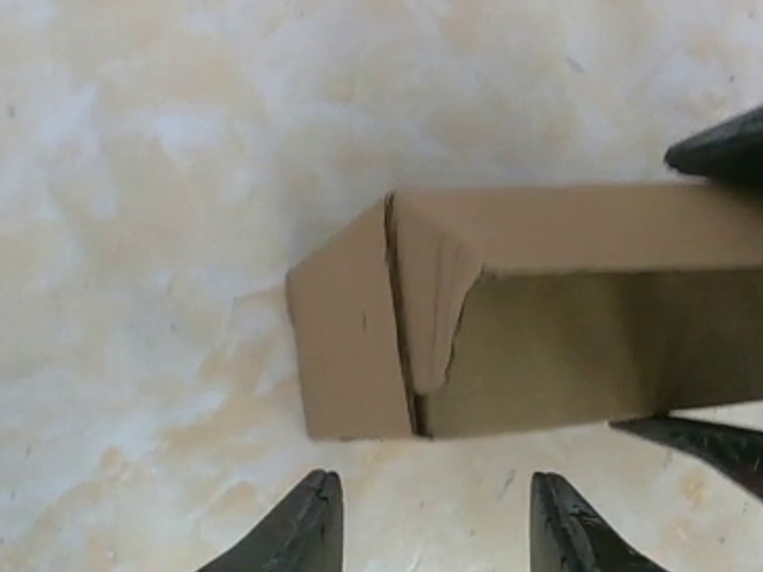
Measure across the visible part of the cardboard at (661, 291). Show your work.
Physical span ≈ 5.1 cm
Edge pixels: (659, 184), (665, 410)
Span in the image = √((665 - 659)² + (410 - 184)²) = 226 px
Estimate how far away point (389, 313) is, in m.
0.186
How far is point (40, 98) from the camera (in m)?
0.248
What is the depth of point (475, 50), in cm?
29.7
